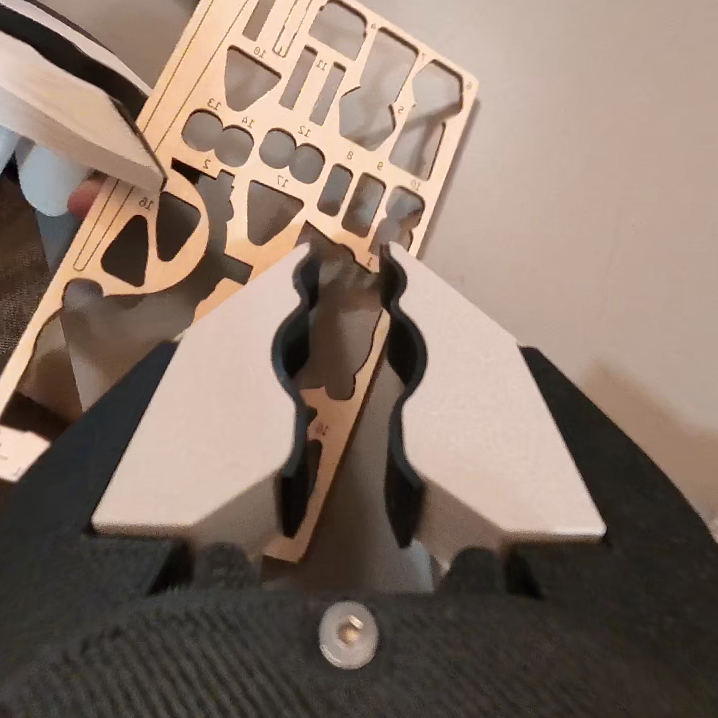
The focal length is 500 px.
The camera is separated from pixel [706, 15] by 0.15 m.
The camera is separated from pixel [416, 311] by 0.10 m.
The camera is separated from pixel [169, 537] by 0.07 m.
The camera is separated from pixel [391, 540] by 0.15 m.
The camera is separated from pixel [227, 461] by 0.07 m.
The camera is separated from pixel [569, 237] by 0.15 m.
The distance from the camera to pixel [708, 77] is 0.15 m.
